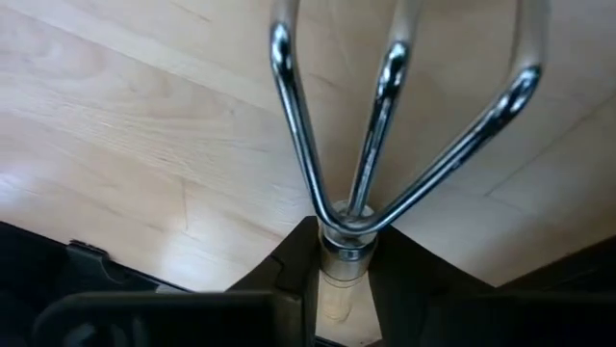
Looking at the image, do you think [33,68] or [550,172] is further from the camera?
[33,68]

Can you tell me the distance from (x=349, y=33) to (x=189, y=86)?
56 millimetres

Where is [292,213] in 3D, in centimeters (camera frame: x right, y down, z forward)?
(-0.7, 1.6, 13.0)

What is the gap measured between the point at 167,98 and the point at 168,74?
0.035ft

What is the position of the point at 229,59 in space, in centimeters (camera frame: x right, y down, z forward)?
(-2.2, -3.2, 8.5)

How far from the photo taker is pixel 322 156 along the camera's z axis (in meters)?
0.096

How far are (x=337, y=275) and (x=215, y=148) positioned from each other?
0.063 metres

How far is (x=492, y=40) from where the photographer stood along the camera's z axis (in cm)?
6.0

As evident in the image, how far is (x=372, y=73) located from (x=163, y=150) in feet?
0.308

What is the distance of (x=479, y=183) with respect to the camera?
0.284 ft

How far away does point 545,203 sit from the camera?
0.284 feet

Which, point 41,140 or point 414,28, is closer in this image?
point 414,28

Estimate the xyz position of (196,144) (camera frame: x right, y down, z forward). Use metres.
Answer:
(-0.043, -0.012, 0.117)

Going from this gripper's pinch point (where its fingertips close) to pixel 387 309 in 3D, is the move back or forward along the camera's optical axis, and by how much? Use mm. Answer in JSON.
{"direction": "back", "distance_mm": 30}

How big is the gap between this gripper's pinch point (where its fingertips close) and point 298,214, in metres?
0.025

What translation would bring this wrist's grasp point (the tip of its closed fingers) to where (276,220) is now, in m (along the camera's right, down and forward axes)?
(-0.025, 0.001, 0.028)

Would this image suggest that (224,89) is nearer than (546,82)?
No

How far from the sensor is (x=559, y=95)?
6.7 centimetres

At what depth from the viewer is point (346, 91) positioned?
0.077 meters

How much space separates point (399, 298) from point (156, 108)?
3.91 inches

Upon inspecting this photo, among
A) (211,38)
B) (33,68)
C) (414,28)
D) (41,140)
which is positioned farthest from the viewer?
(41,140)

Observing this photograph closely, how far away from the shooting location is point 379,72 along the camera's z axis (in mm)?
68

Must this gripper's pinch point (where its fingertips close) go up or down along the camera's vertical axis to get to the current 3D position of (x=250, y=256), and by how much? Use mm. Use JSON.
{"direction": "down", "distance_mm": 27}

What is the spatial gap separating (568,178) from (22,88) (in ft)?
0.633

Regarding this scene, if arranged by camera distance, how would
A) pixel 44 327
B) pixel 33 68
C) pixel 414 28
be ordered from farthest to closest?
pixel 33 68
pixel 414 28
pixel 44 327

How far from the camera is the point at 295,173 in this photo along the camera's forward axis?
111 millimetres

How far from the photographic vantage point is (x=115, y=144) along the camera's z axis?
0.135 metres
